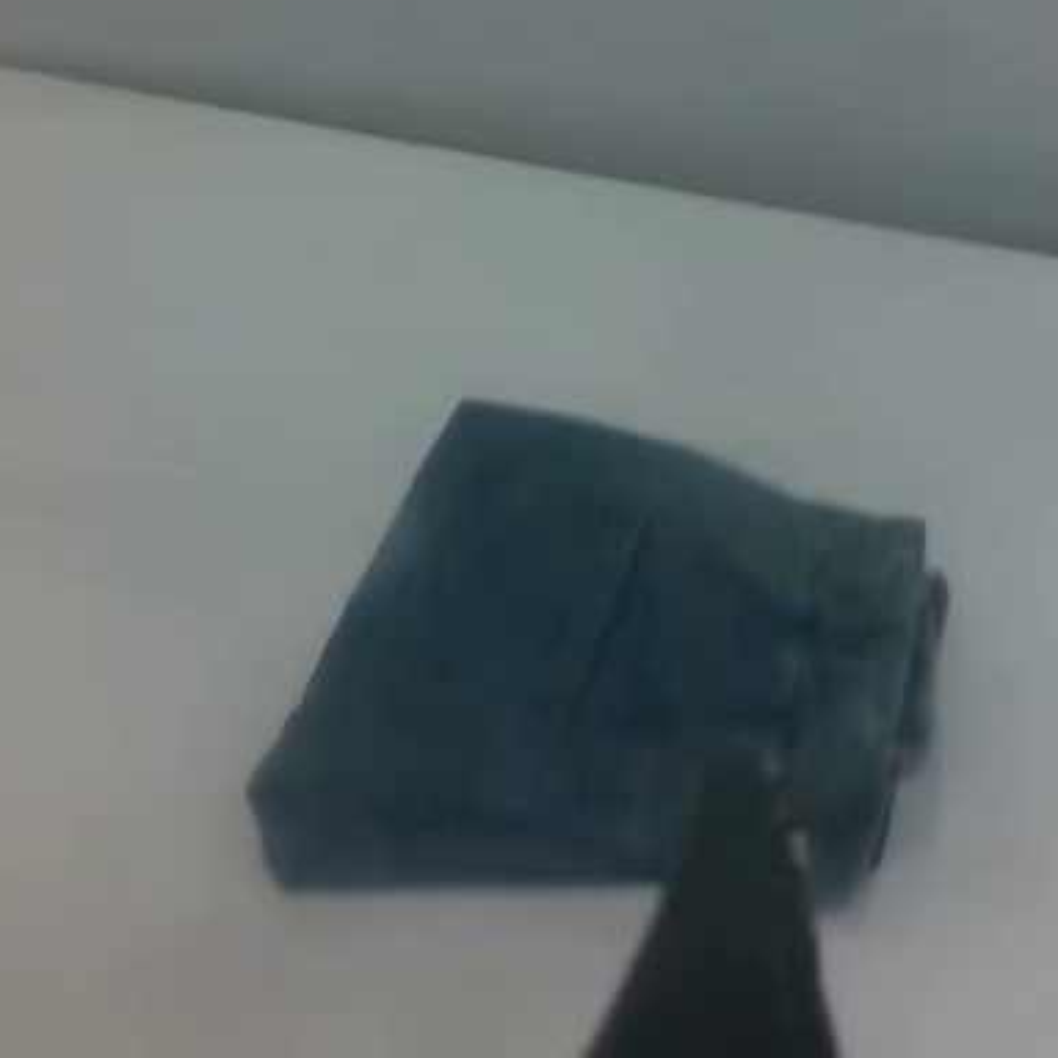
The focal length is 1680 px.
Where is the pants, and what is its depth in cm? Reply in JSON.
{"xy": [564, 658], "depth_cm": 70.9}
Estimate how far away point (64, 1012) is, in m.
0.647
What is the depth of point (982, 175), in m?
0.959
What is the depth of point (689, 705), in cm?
67.8
